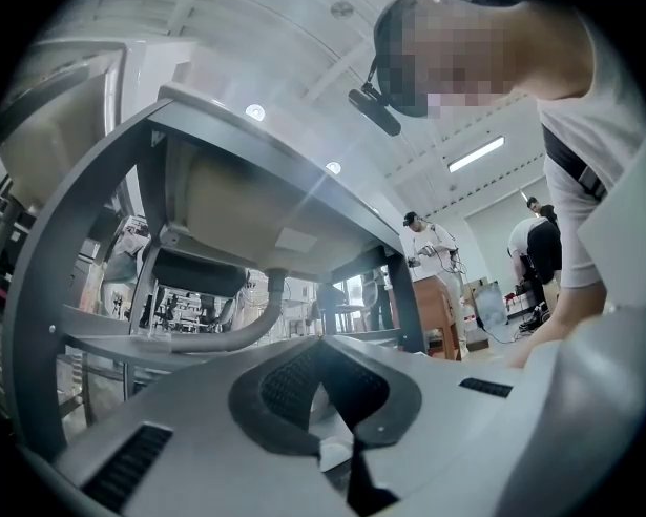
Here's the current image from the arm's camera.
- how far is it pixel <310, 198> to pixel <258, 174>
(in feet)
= 0.3
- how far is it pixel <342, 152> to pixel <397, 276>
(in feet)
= 7.0
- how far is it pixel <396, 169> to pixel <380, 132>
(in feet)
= 2.6
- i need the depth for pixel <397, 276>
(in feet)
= 1.5
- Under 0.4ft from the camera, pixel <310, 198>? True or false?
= false
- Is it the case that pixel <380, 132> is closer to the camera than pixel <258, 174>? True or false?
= false
